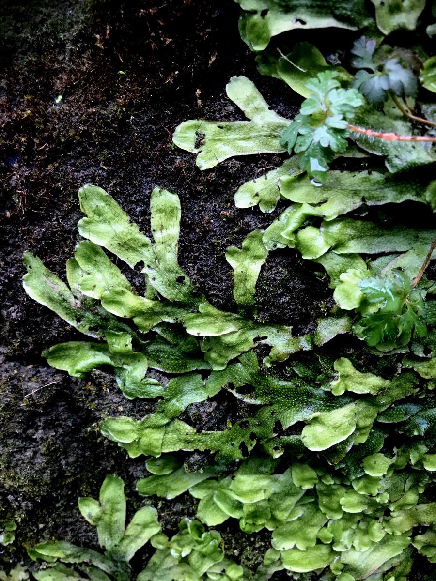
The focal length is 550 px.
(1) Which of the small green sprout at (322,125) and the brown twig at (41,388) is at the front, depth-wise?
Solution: the small green sprout
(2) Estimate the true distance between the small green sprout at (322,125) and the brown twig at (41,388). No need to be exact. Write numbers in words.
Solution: five inches
